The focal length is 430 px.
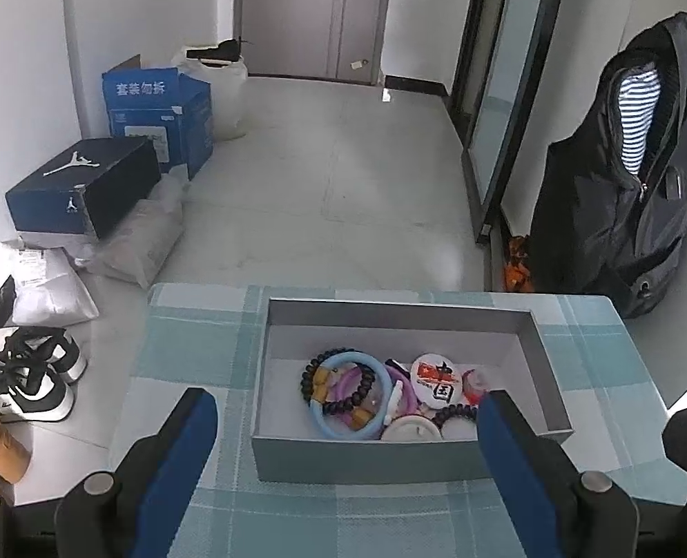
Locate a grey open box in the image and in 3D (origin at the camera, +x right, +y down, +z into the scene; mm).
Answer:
[401, 466], at (32, 104, 219)

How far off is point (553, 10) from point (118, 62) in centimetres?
128.9

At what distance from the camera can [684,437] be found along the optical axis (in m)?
0.087

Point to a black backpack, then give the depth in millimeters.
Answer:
(636, 179), 399 millimeters

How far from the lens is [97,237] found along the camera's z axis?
2.639 feet

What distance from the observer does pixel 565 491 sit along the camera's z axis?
0.220ft

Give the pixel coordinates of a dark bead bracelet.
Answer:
(346,404)

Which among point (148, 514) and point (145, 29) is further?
point (145, 29)

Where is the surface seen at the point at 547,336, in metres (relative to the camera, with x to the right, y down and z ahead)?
(0.179, 0.050, 0.342)

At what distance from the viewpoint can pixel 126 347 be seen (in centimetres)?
78.6

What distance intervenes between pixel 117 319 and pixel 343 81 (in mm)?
1942

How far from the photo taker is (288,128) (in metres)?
1.665

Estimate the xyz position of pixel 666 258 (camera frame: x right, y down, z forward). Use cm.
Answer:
(40.3, -2.9, 41.9)

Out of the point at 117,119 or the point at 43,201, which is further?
the point at 117,119

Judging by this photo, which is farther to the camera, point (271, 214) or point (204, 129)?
point (204, 129)

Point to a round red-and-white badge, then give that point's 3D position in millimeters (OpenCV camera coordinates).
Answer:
(439, 376), at (68, 69, 293)

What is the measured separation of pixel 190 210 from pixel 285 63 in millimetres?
1477

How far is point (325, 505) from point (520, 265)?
837 millimetres

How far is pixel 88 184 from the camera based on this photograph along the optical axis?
760 millimetres

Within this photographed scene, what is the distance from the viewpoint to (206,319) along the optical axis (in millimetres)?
321

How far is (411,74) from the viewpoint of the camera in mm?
2195
